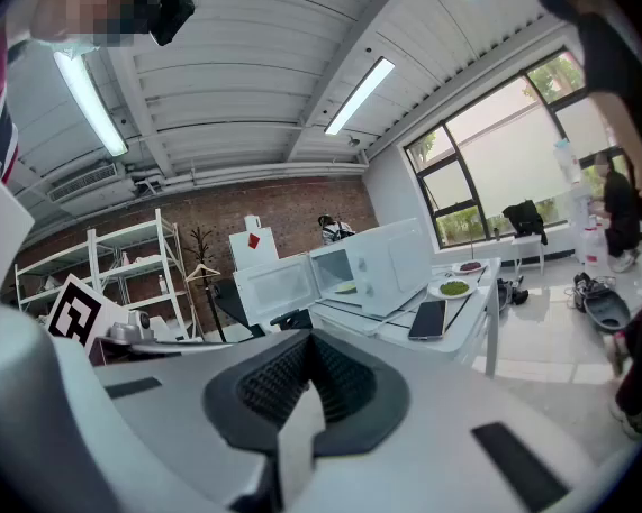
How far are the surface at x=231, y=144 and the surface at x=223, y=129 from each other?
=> Approximately 0.32 metres
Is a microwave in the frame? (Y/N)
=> Y
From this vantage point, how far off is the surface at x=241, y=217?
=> Approximately 2.38 metres
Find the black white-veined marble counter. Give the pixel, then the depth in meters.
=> I don't see a black white-veined marble counter.
